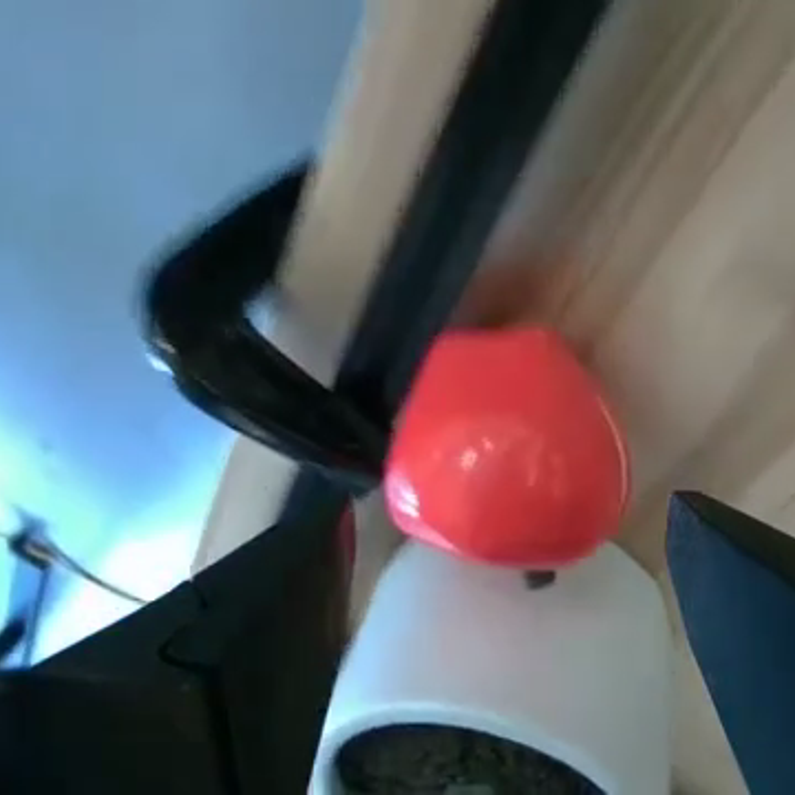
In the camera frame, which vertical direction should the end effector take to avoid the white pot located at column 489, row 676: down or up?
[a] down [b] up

[b]

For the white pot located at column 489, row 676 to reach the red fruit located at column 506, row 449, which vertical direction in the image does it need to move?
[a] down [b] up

[b]

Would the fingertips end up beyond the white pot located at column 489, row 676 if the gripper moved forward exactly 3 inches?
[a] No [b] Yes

[b]

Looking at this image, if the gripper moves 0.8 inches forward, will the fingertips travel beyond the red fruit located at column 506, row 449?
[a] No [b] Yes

[a]

